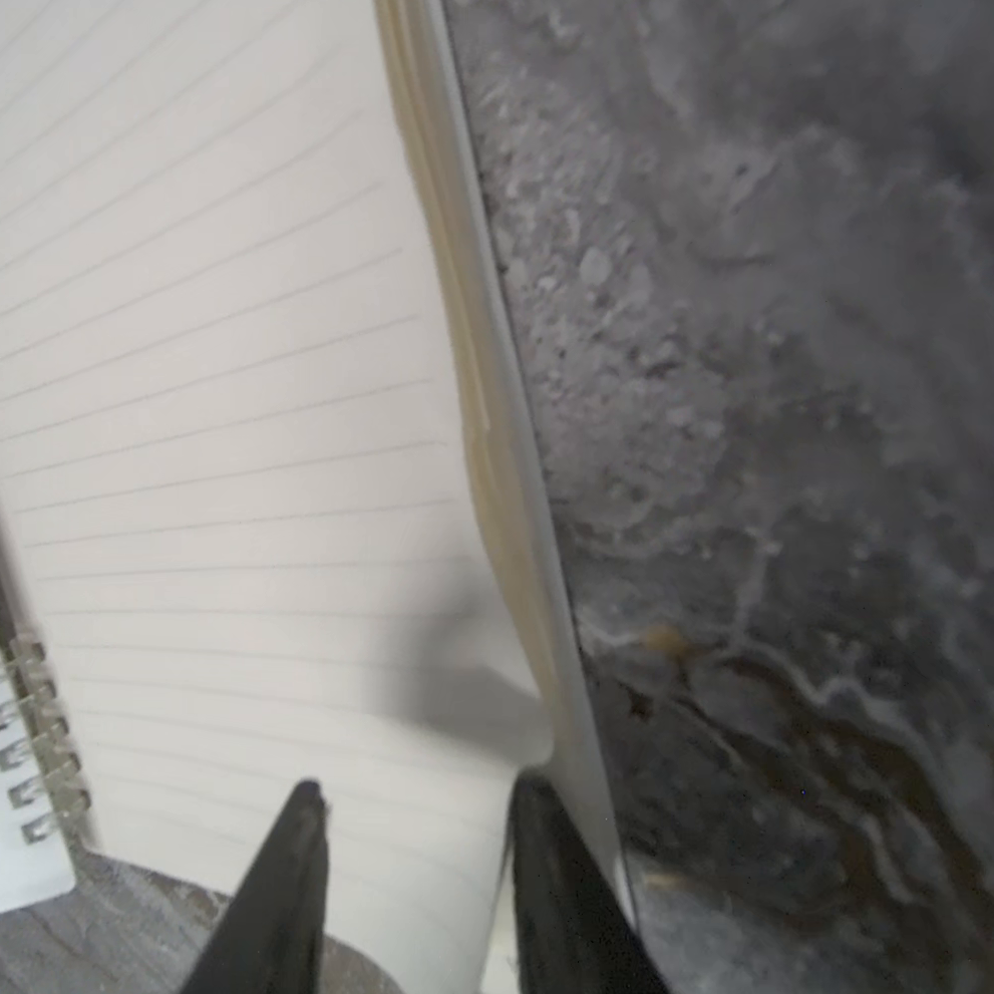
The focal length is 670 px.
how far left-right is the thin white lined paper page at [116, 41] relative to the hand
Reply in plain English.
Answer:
My estimate is 49 millimetres to the left.
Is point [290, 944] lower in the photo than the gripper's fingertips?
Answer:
Yes.
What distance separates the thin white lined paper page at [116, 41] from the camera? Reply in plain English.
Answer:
The camera is 104 millimetres from the thin white lined paper page at [116, 41].
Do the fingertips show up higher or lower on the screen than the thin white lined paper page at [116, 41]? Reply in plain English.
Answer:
The fingertips are lower in the photo.
